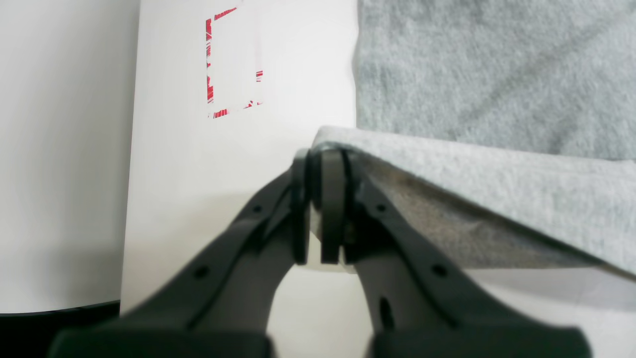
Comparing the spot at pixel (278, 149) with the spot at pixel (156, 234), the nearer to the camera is the spot at pixel (278, 149).
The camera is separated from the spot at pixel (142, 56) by 436mm.
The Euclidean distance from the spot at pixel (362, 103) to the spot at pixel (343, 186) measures 193mm.
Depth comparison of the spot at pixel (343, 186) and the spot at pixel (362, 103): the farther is the spot at pixel (362, 103).
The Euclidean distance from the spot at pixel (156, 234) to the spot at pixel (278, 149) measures 197mm.
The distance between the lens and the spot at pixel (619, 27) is 200mm.
